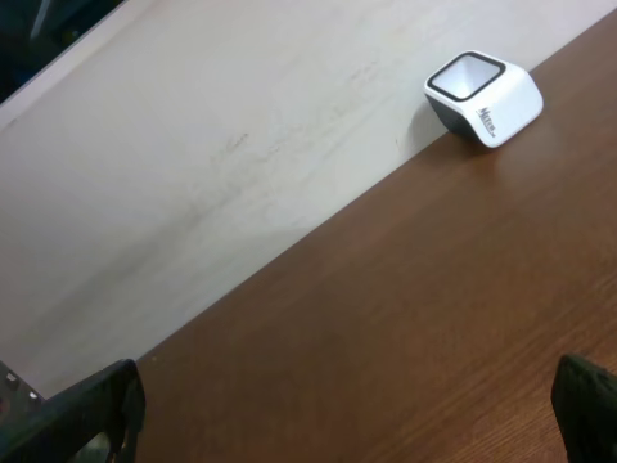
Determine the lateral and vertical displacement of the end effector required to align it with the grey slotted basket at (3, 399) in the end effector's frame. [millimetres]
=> It's 258 millimetres left and 174 millimetres down in the gripper's frame.
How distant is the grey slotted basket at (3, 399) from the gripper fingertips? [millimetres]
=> The grey slotted basket is 345 millimetres away.
